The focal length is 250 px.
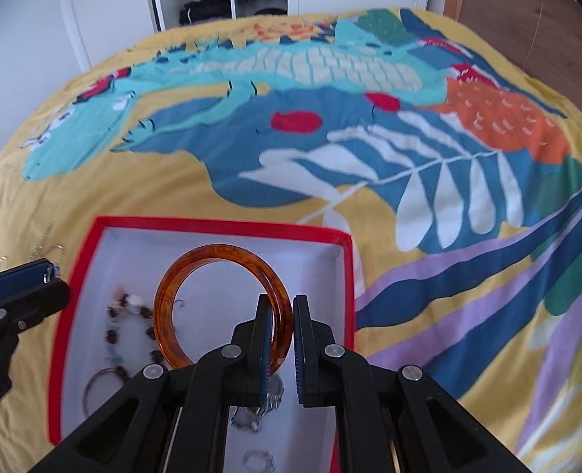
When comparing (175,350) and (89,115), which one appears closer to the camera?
(175,350)

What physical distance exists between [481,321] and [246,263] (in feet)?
0.581

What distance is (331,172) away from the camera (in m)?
0.216

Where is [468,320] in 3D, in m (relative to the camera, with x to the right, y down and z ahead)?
(0.132, 0.061, 0.144)

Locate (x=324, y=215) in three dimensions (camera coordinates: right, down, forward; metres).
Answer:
(0.027, -0.017, 0.203)

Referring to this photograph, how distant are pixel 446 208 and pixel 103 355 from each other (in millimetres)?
324

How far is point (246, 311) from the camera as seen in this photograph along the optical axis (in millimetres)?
167

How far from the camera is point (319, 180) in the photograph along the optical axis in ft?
0.697

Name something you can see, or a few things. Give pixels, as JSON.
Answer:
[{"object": "amber bangle", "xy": [178, 278]}, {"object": "beaded bracelet", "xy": [117, 323]}]

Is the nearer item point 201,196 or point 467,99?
point 201,196

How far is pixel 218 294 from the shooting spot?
0.172m

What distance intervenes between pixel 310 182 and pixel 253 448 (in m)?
0.209

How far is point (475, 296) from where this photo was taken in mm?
154

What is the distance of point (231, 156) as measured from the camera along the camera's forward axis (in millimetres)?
242

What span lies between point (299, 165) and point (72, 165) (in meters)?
0.341

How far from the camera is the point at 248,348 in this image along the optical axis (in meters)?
0.082

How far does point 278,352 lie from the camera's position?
0.104m

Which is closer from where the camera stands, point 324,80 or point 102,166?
point 102,166
